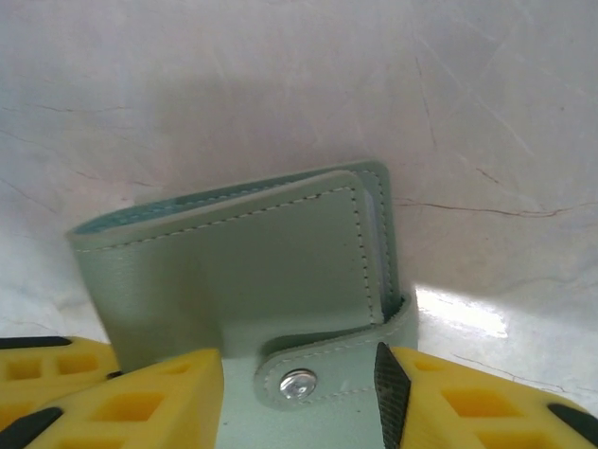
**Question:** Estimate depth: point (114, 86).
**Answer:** 121 mm.

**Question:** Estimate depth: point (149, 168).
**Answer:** 128 mm.

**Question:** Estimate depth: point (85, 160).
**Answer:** 136 mm.

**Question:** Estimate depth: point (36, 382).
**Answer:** 93 mm.

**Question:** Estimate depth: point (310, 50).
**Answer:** 98 mm.

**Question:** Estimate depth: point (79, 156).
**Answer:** 136 mm.

